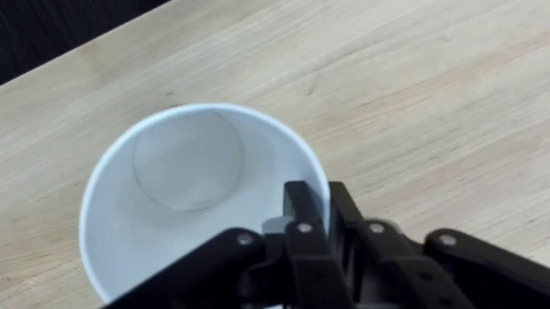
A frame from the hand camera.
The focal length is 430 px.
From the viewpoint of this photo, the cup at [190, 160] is 9.4 in away.
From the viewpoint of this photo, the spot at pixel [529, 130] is 10.7 in away.
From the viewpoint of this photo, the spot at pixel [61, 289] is 10.4 in away.
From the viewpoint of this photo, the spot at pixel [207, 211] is 9.7 in away.
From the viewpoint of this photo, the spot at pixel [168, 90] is 9.5 in away.
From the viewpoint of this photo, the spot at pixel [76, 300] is 10.5 in away.
